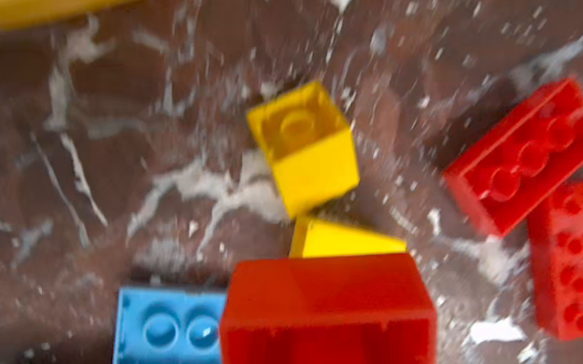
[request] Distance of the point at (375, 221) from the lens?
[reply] 215 millimetres
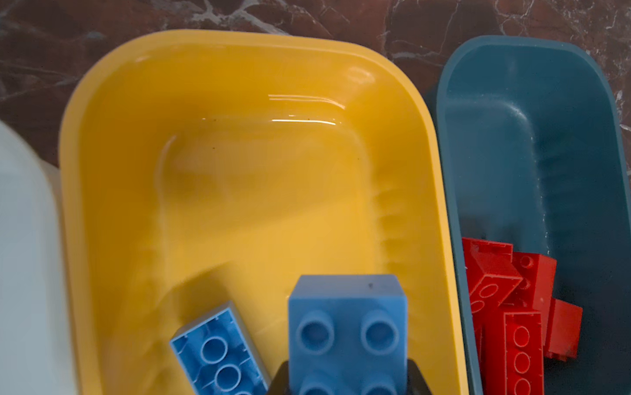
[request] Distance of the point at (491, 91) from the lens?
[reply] 231 millimetres
